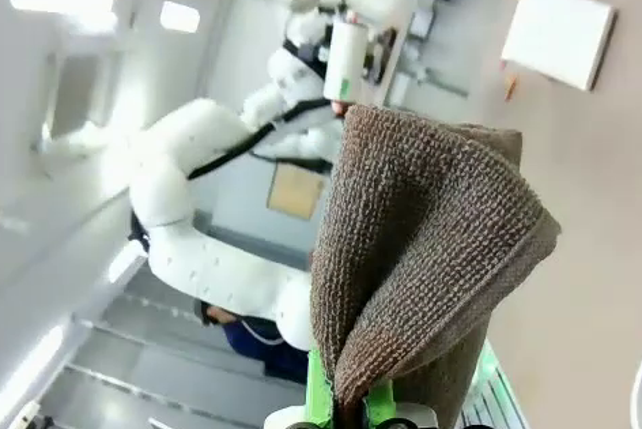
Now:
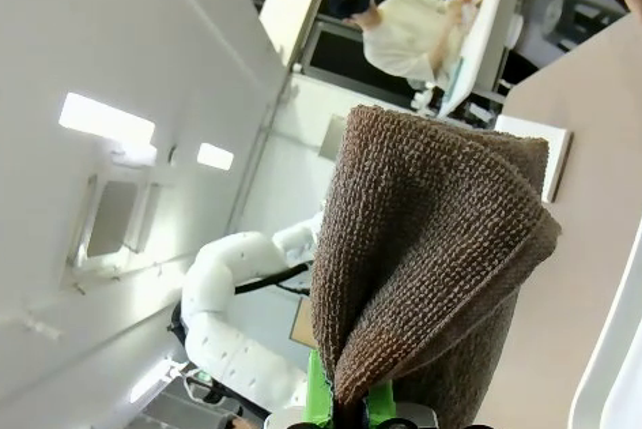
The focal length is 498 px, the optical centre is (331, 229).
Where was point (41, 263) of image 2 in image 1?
[3, 155]
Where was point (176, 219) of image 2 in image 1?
[142, 86]
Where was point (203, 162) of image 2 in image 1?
[167, 26]
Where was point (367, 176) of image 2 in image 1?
moved
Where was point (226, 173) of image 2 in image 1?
[193, 34]
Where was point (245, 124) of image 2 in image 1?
out of view
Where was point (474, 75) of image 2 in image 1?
out of view
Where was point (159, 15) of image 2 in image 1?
out of view
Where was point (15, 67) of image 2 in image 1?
out of view
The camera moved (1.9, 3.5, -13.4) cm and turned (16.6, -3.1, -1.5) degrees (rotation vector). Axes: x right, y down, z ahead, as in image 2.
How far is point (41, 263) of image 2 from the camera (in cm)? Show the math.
In image 1: (3, 155)
Lens distortion: too large to triangulate
Depth by eye: about 239.8 cm
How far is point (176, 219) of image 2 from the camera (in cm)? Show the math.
In image 1: (142, 86)
Lens distortion: too large to triangulate
Depth by eye: about 415.9 cm
